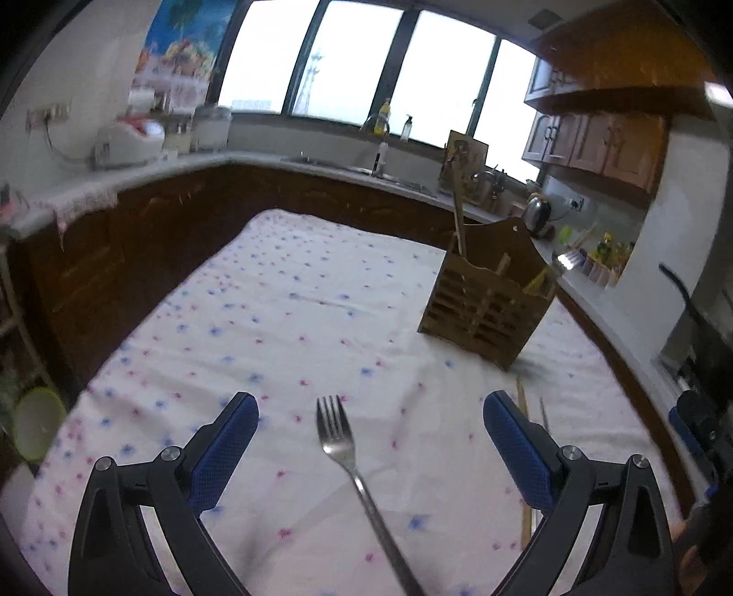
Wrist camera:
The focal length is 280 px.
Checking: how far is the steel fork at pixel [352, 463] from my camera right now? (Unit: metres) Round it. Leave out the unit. 0.22
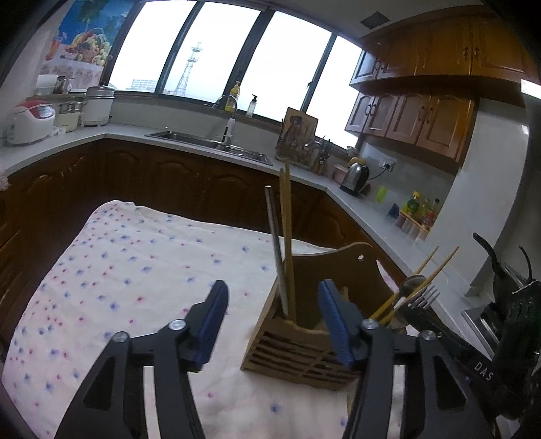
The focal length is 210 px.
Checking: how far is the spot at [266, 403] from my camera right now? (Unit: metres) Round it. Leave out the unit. 0.18
